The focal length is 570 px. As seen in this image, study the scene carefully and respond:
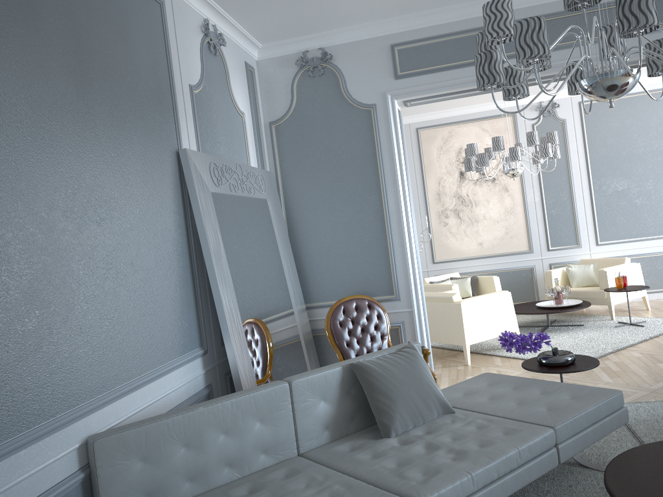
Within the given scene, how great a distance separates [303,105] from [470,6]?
4.45 ft

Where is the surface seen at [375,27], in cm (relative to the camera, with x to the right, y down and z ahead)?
(32, -152, 414)

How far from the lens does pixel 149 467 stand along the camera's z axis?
6.67 ft

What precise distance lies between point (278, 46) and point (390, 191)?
4.52 ft

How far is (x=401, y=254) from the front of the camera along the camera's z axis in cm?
417

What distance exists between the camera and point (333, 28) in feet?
13.5

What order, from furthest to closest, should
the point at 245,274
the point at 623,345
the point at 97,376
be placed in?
the point at 623,345 > the point at 245,274 > the point at 97,376

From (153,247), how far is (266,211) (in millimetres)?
1442

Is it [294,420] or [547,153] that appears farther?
[547,153]

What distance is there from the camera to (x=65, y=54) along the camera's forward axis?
2.12 metres

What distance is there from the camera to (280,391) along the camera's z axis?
2.37 m

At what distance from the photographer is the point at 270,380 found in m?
3.28

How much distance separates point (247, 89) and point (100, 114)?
6.25 ft

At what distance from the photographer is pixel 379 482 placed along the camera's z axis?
2.03 meters

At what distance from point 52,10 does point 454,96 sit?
2.93m

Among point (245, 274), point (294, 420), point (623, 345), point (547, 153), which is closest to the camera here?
point (294, 420)

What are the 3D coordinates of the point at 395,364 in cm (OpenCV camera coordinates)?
(29, 57, 262)

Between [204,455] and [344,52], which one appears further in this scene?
[344,52]

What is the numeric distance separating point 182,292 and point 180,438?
2.74ft

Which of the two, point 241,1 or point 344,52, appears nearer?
point 241,1

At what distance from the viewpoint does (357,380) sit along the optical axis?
8.62ft

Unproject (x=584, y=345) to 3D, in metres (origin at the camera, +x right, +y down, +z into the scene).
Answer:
(2.29, 0.96, 5.18)

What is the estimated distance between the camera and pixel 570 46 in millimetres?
3883
